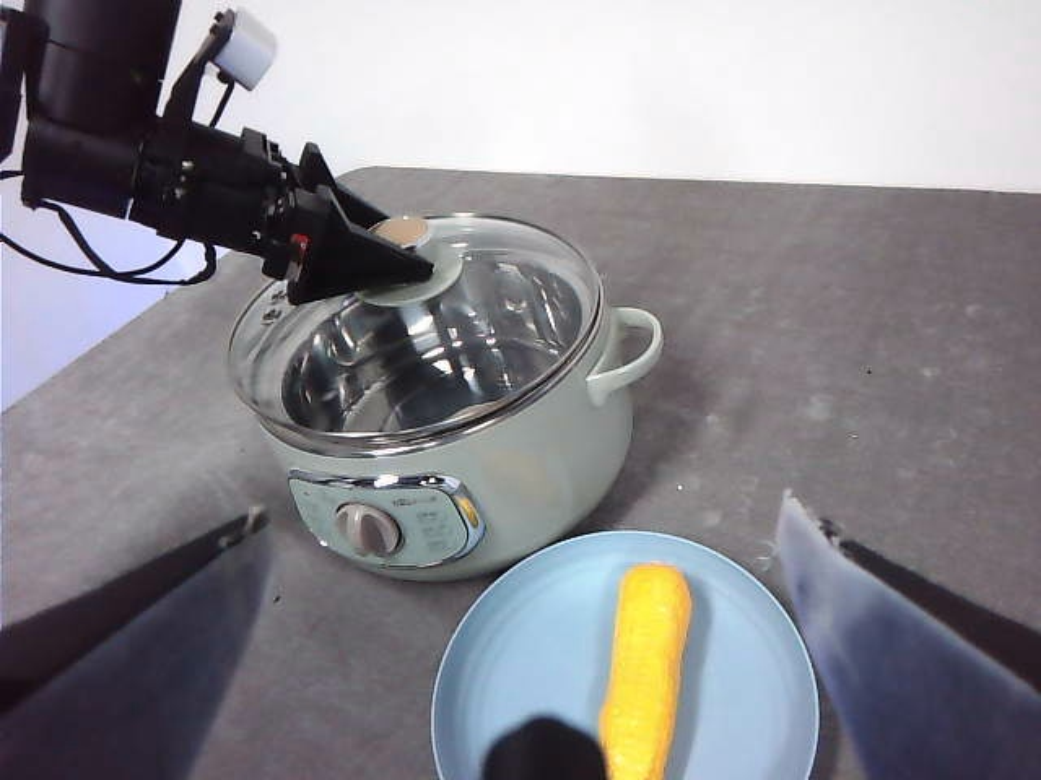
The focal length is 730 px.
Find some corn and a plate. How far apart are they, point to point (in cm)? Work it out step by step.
Corn: pixel (653, 613), depth ≈ 39.8 cm
Plate: pixel (529, 650), depth ≈ 42.9 cm
Offset in the image plane ≈ 7.4 cm
Depth offset = 42.9 - 39.8 = 3.1 cm
Straight-line distance = √(offset in the image plane² + depth offset²) = √(7.4² + 3.1²) = 8.0 cm
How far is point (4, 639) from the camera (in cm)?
8.3
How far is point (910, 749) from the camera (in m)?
0.097
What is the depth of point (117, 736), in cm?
8.7
